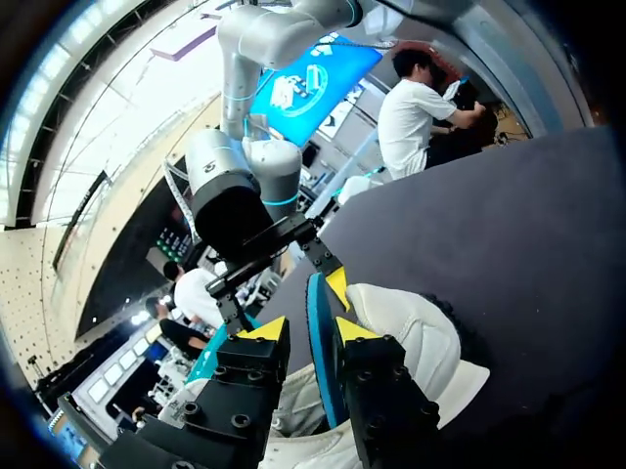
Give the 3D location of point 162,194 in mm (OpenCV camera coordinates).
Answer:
(-4180, -1250, 4661)

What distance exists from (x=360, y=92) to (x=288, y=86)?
175.9cm

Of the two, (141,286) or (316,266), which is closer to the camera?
(316,266)

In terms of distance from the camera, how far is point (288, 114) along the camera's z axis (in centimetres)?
136.6

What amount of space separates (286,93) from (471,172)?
1516mm

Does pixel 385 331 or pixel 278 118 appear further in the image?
pixel 278 118

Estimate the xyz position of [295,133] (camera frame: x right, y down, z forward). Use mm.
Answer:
(-115, -804, 1425)

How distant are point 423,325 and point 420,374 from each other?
0.093 feet

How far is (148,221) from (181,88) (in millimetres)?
3749

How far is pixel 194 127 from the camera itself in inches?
167.54

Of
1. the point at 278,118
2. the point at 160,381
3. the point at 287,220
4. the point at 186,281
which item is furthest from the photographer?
the point at 160,381

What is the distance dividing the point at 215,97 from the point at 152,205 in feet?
11.252

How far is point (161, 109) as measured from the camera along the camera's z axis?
10.711 feet

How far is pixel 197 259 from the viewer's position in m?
5.627

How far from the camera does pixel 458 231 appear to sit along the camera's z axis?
0.720 ft

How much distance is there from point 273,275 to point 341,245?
2.117m

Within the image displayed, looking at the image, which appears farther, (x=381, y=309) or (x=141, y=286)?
(x=141, y=286)

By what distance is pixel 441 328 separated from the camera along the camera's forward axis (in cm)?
9.5

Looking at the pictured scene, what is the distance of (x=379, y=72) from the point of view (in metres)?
1.167

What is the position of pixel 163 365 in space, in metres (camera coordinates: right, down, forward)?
(-3.831, 3.304, 3.593)

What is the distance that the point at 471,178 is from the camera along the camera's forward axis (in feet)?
0.792

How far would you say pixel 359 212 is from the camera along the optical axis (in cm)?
67.2

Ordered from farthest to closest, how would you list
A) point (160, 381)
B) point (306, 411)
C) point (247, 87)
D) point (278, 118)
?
point (160, 381), point (278, 118), point (247, 87), point (306, 411)
